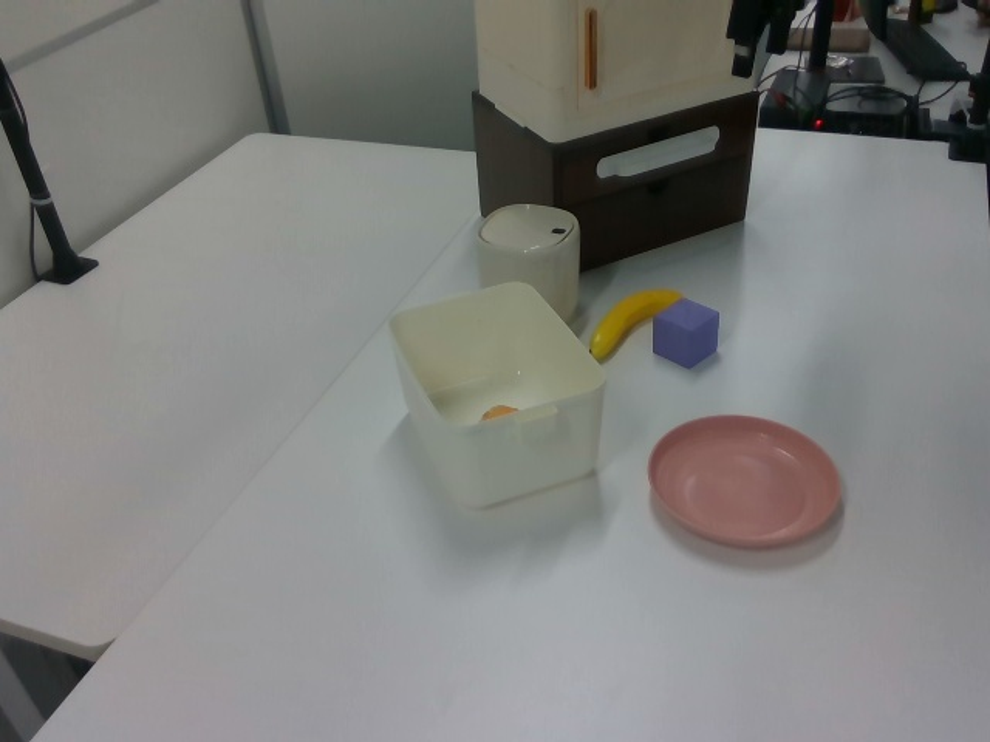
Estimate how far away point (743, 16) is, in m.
0.983
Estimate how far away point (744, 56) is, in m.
1.019
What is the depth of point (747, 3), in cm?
97.6
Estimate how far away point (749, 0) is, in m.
0.973
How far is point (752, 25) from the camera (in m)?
0.986
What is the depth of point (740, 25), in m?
1.013
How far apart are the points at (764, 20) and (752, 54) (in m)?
0.036
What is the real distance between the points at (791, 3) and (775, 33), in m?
0.049
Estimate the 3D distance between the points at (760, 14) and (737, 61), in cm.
5.4
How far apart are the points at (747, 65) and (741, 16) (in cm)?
6.2
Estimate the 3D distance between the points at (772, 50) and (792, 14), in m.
0.046
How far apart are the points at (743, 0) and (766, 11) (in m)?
0.040
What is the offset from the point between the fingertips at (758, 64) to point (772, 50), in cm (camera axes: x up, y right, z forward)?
2.5, 2.4, 2.6
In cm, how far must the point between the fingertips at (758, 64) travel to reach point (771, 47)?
4.4
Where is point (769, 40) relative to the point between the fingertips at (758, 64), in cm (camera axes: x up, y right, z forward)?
3.4, 1.9, 2.3
